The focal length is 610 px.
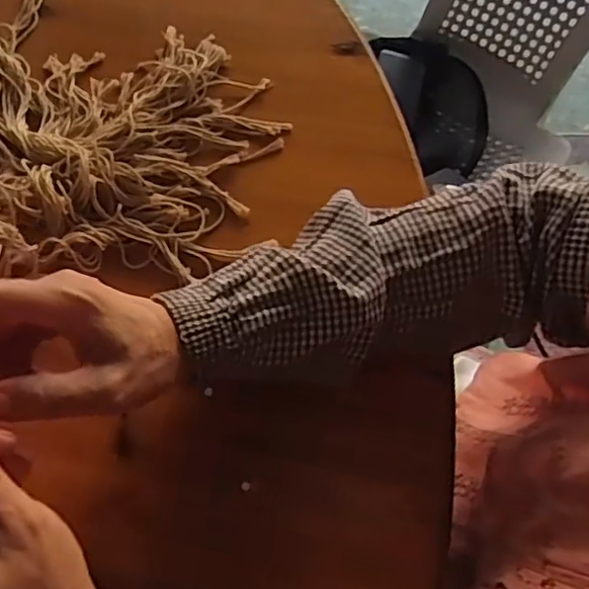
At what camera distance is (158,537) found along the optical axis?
34.4cm

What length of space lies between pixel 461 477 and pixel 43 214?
32.7cm

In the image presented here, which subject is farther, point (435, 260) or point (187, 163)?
point (187, 163)

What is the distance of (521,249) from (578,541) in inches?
5.81

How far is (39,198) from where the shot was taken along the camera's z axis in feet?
1.249

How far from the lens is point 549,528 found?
1.055ft

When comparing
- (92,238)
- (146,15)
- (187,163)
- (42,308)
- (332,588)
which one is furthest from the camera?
(146,15)

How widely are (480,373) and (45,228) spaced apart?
1.107 feet

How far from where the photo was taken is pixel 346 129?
46.5 centimetres

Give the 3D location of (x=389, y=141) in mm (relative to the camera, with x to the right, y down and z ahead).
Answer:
(67, -114, 464)

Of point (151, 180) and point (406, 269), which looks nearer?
point (406, 269)

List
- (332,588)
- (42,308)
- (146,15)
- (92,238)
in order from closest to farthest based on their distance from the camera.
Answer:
(42,308) → (332,588) → (92,238) → (146,15)

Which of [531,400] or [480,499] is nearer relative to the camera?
[480,499]

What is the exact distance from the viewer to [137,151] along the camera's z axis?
0.431 meters

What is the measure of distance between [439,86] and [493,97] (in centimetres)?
7.8

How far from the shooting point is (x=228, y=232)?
1.394ft

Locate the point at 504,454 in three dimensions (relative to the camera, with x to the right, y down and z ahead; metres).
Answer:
(0.120, 0.093, 0.385)

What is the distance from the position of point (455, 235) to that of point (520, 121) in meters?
0.657

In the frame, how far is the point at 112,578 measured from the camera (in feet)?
1.098

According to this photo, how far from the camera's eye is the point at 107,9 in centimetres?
50.7

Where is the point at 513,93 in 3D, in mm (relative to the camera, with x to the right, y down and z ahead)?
(311, -296, 945)

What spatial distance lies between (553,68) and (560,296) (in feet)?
2.228

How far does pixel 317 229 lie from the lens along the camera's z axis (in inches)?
14.58
